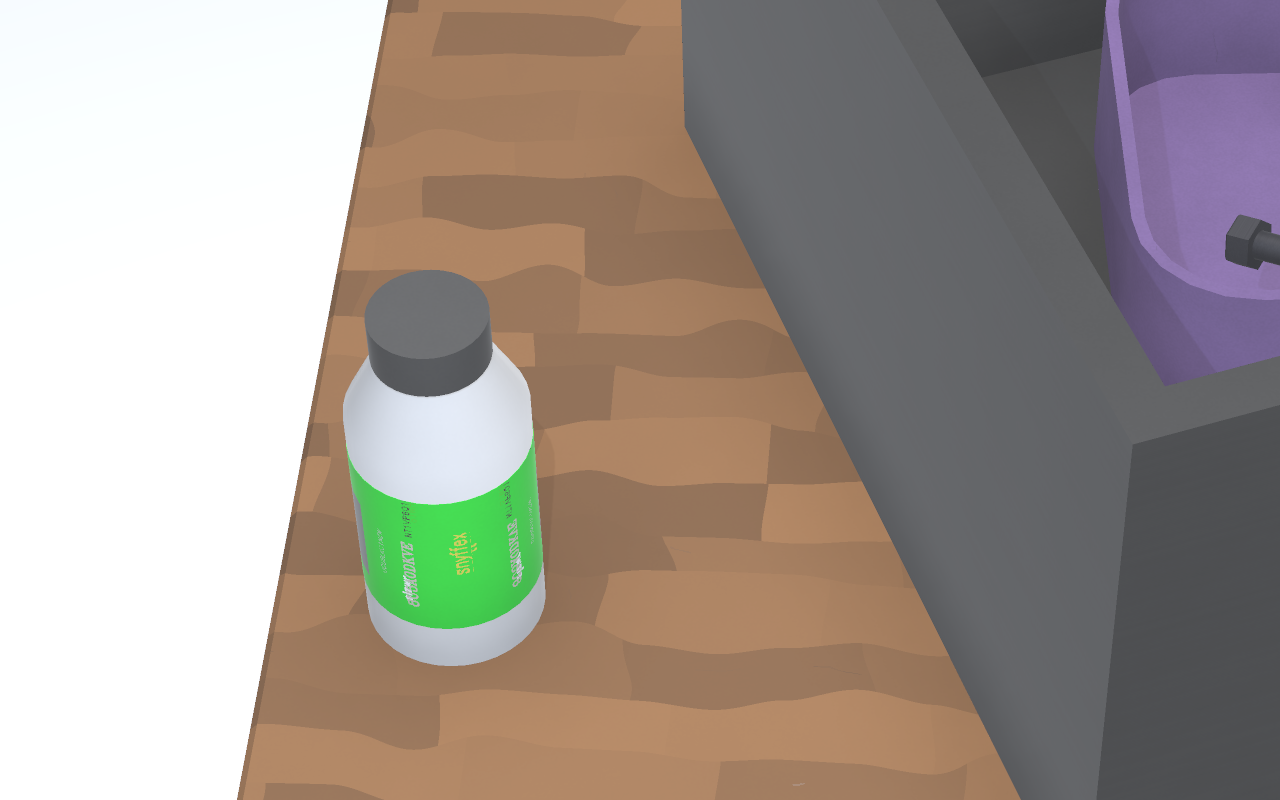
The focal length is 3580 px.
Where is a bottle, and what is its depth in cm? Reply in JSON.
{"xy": [443, 475], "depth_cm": 86.5}
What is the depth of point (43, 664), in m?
1.71
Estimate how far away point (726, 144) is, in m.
1.01
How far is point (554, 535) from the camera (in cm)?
94.7
